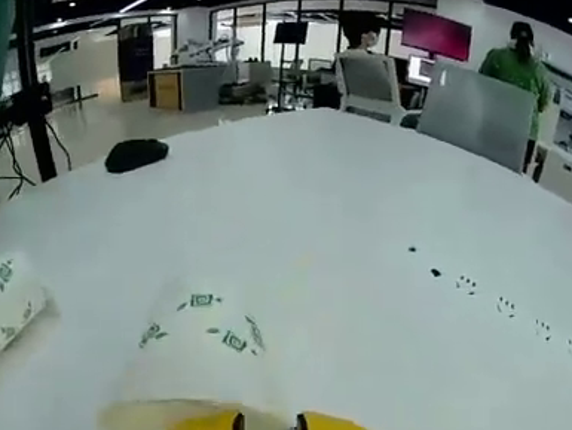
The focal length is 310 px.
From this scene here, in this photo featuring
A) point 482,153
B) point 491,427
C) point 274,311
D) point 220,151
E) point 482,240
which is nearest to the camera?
point 491,427

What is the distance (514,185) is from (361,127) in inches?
14.84

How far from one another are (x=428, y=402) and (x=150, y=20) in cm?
719.5

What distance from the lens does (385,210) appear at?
1.128 feet

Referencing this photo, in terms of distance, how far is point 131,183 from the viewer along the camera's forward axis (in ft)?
1.231

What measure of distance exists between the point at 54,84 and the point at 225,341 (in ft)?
21.290

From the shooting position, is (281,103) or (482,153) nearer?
(482,153)

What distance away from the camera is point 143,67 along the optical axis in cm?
524.2

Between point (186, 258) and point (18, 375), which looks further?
point (186, 258)

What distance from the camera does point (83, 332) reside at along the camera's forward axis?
168 mm

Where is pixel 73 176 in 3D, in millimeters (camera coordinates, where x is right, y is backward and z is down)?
(-327, -404, -72)

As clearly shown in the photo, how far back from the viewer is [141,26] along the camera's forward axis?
4.914 metres

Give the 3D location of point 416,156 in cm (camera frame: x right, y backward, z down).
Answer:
(24.9, -55.6, -11.6)

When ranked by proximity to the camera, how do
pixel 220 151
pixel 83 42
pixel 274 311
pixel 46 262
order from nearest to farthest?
pixel 274 311, pixel 46 262, pixel 220 151, pixel 83 42

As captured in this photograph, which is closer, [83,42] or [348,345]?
[348,345]

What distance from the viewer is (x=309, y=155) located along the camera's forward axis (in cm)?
49.0

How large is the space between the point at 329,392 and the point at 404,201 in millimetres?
277

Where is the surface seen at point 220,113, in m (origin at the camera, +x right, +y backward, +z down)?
(-0.926, -4.328, -1.495)

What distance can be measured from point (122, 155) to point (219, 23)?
262.00 inches

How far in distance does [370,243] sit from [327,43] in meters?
5.655

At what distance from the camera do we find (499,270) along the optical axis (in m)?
0.261

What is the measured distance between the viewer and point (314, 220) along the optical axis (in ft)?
1.024

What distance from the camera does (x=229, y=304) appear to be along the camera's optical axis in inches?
5.19
